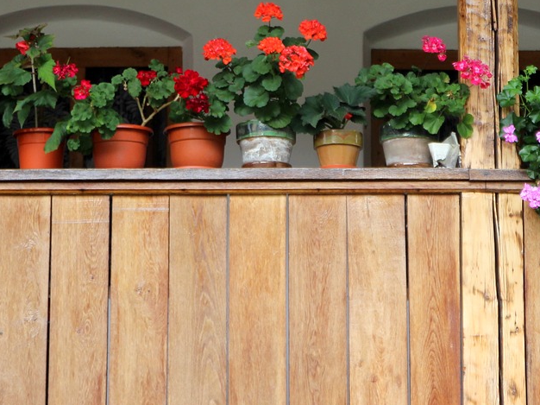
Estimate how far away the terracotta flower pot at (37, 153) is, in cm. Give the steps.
Edge pixels: (16, 148), (64, 148)
Actual size ~ 16.1 cm
Apparent size = 64 - 16 = 48 px
Focal length ~ 1290 px
Distance = focal length * actual size / apparent size = 1290 * 16.1 / 48 = 432.7 cm
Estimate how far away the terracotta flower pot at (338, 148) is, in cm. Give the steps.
Edge pixels: (314, 147), (362, 147)
Actual size ~ 16.2 cm
Apparent size = 362 - 314 = 48 px
Distance = focal length * actual size / apparent size = 1290 * 16.2 / 48 = 435.4 cm
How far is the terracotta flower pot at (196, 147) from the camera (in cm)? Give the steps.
Edge pixels: (166, 135), (227, 135)
Actual size ~ 21.0 cm
Apparent size = 227 - 166 = 61 px
Distance = focal length * actual size / apparent size = 1290 * 21.0 / 61 = 444.1 cm
